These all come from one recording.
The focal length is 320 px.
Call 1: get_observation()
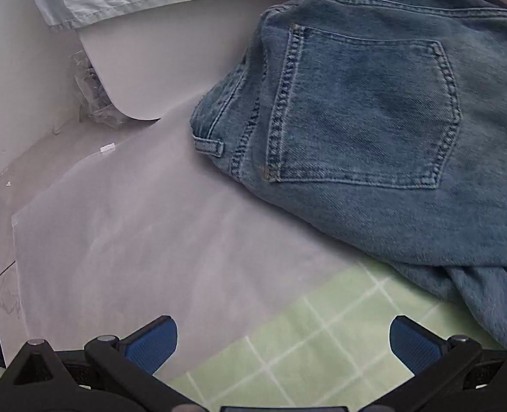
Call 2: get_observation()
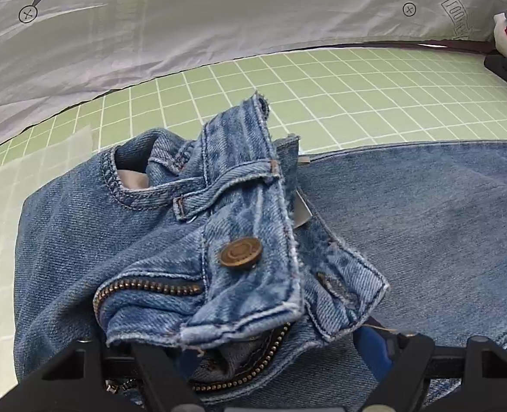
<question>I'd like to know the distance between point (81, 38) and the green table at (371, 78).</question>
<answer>40.1 centimeters</answer>
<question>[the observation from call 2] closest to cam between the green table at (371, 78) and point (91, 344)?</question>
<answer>point (91, 344)</answer>
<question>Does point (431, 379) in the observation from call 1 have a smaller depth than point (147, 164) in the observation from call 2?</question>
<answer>yes</answer>
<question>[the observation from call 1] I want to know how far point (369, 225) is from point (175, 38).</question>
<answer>24.0 centimeters</answer>
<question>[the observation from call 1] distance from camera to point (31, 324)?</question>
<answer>22.0 centimeters</answer>
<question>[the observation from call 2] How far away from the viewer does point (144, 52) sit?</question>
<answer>41.0 centimeters</answer>
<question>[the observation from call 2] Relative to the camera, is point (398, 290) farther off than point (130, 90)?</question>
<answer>no</answer>
